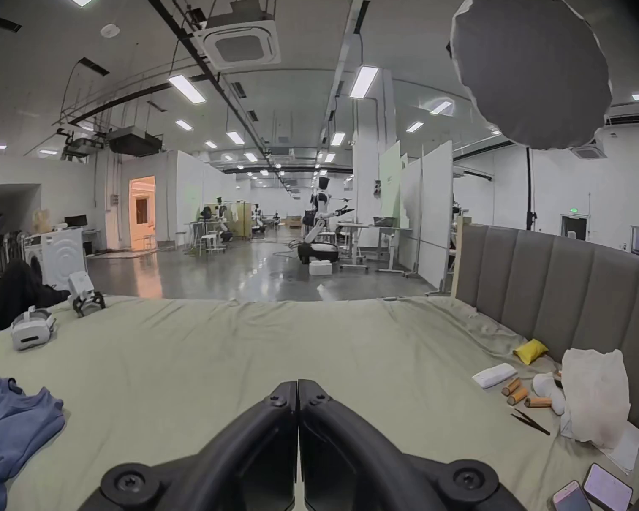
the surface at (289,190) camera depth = 7.151 meters
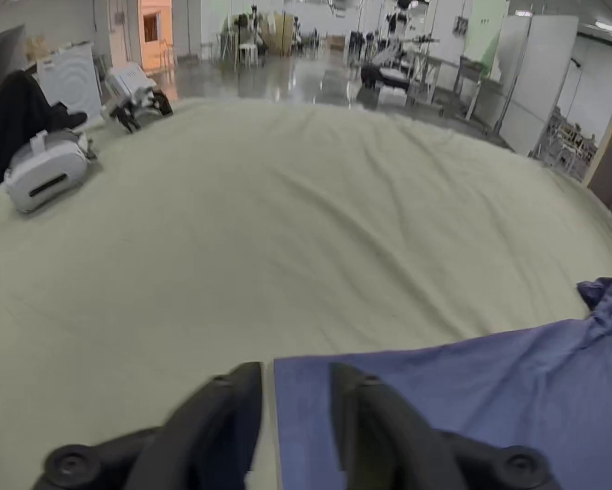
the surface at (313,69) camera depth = 4.191 meters
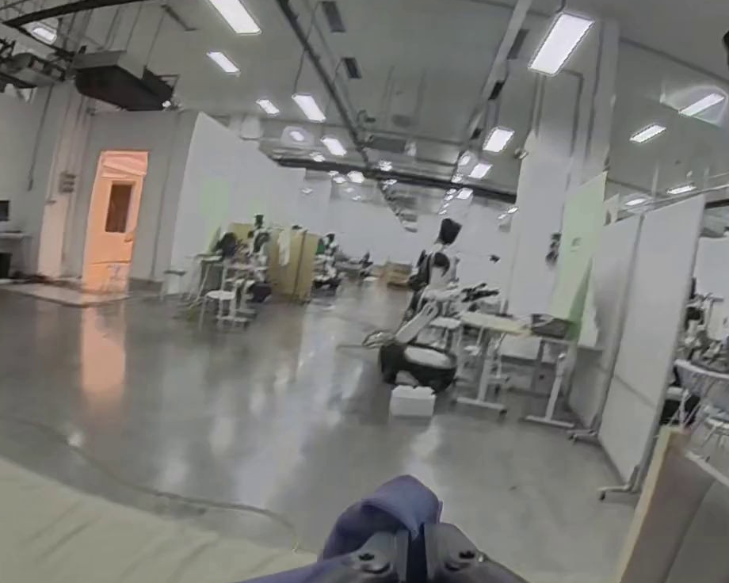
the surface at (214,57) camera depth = 6.455 meters
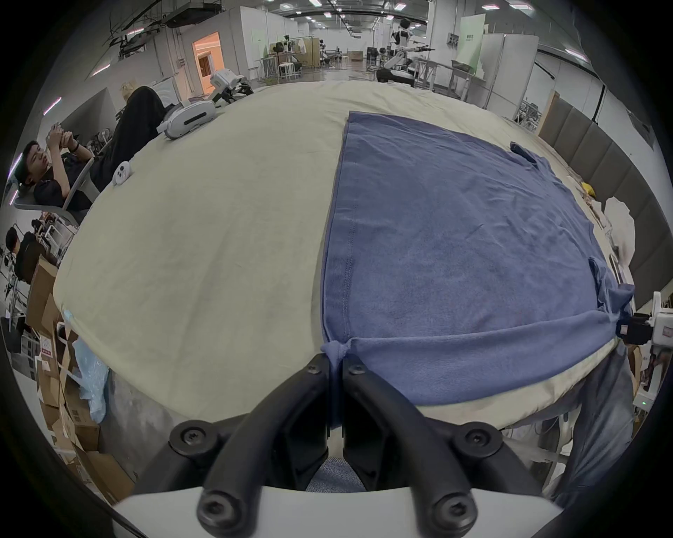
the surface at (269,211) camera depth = 0.213 meters
